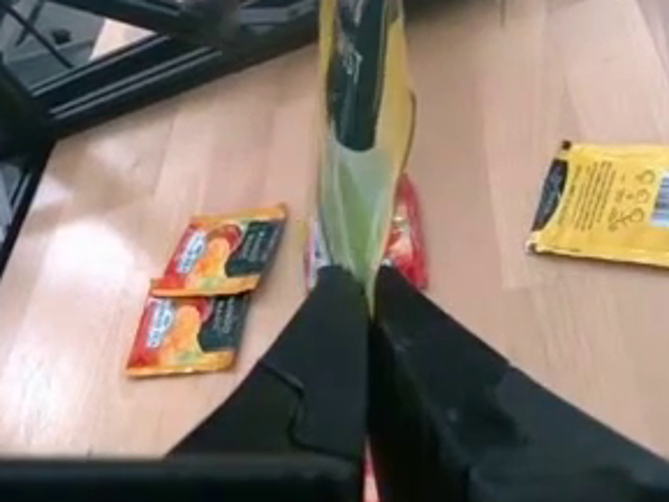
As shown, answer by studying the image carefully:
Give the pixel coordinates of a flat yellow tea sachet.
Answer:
[364,82]

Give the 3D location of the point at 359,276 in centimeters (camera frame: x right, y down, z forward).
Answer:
(0.3, 0.3, 10.1)

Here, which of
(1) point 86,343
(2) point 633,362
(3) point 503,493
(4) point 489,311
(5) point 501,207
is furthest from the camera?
(1) point 86,343

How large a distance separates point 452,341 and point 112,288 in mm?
434

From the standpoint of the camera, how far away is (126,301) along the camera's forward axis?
47.5 centimetres

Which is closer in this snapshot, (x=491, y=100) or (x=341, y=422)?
(x=341, y=422)

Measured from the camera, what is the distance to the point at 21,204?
60.5cm

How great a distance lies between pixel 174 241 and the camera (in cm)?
48.6

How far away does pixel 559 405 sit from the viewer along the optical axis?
72 millimetres

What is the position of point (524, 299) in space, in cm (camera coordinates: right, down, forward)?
(8.5, 2.1, 34.9)

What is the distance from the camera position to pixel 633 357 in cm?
31.2

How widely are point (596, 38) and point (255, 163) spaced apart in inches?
8.67

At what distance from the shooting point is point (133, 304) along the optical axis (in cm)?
47.0

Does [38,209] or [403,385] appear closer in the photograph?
[403,385]

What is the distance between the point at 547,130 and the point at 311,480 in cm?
38.8

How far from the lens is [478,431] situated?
67 mm

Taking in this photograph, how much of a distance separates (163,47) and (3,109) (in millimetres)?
148

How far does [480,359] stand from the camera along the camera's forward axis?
82 millimetres
